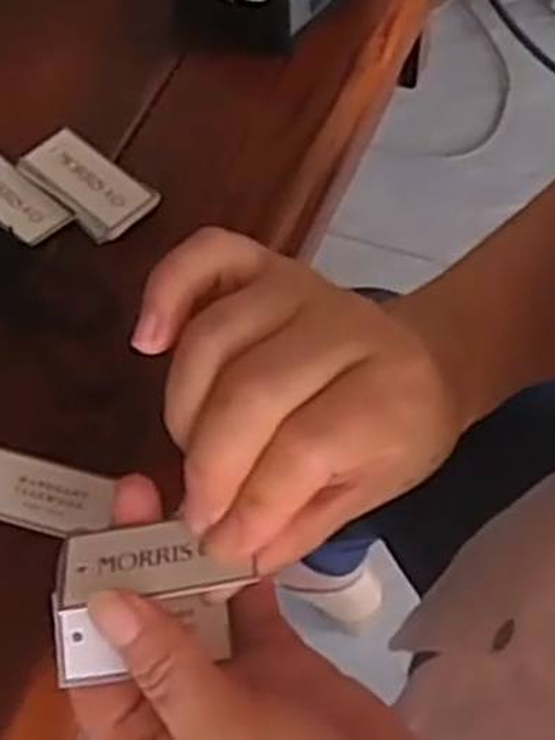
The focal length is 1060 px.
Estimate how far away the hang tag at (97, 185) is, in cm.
43.9
